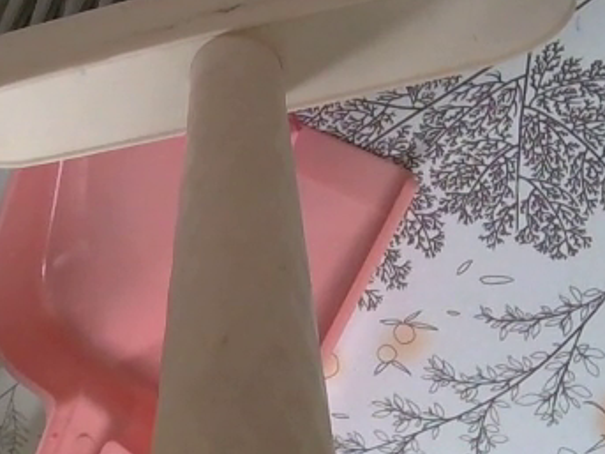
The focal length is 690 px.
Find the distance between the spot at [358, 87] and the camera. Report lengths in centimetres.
15.4 cm.

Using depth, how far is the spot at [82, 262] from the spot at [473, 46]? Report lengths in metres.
0.182 m.

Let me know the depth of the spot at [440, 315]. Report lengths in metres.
0.215 m.

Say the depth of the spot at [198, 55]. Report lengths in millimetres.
142 mm.

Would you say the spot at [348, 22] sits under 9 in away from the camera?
Yep.

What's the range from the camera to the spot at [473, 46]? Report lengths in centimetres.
15.1 cm.

